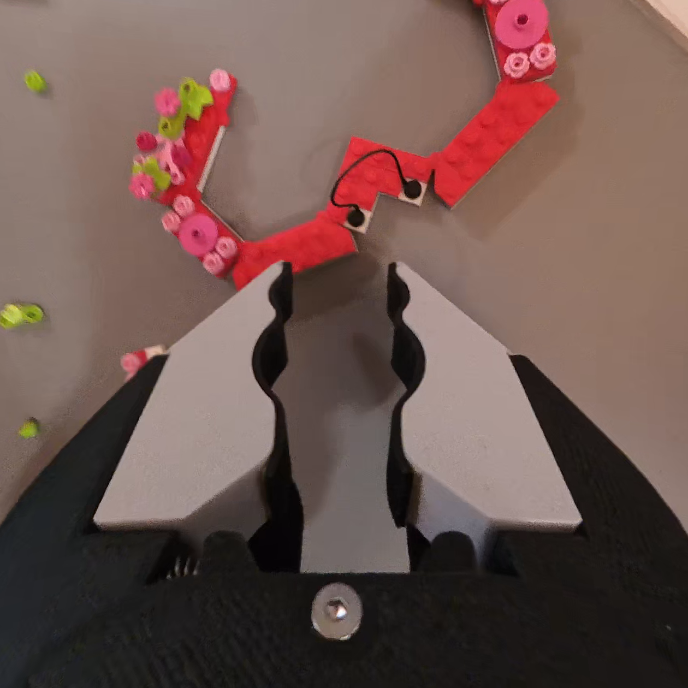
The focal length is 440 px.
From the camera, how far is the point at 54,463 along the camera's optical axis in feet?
0.24

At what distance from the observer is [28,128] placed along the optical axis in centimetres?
18.7

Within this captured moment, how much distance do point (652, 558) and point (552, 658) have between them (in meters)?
0.02

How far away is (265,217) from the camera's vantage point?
0.570 feet

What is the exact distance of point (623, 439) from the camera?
16.3cm

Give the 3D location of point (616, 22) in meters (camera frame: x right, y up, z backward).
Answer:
(0.091, 0.108, -0.138)

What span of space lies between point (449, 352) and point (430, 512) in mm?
35

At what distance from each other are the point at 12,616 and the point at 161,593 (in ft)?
0.06

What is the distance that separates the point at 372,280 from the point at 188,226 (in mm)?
74

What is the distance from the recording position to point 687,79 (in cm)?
13.7

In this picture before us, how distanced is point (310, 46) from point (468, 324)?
0.423 feet

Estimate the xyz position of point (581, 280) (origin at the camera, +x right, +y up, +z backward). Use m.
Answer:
(0.085, 0.024, -0.156)

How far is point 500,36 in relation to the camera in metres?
0.13

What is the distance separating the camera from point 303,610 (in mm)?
54

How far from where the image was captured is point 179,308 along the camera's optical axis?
189mm

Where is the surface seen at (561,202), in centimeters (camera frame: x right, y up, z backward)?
(7.7, 5.1, -15.2)

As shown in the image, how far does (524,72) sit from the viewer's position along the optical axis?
0.14 m
